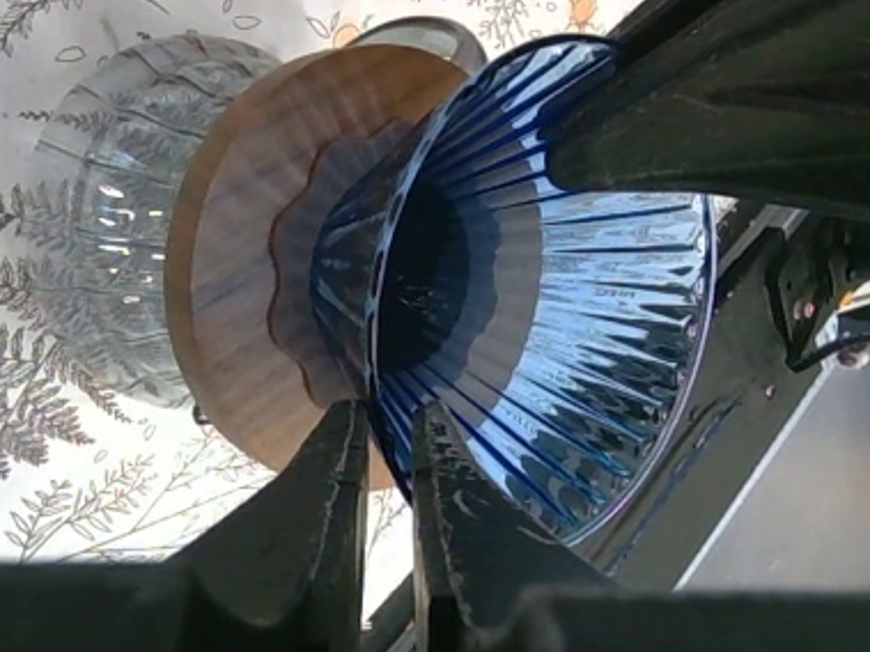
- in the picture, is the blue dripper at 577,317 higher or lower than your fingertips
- Higher.
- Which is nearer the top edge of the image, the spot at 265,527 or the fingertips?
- The fingertips.
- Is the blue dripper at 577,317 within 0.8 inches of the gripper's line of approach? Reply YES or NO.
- NO.
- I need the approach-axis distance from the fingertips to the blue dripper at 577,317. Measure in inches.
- 1.8 inches.
